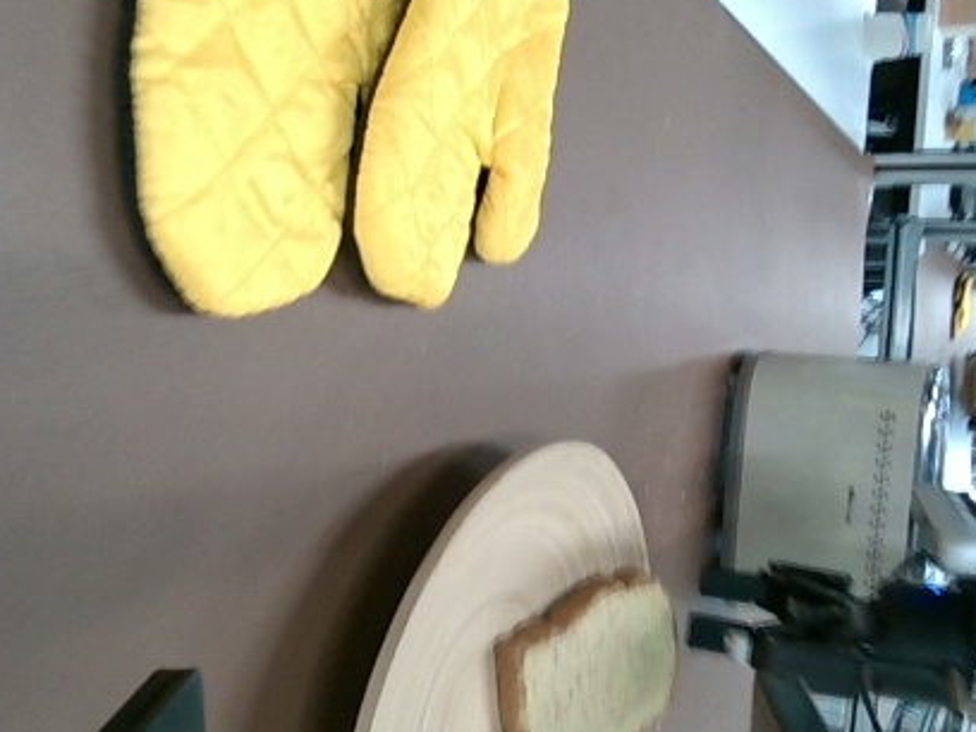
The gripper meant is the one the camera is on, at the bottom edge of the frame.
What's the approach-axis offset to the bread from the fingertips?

33.2 cm

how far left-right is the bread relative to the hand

right 3.6 cm

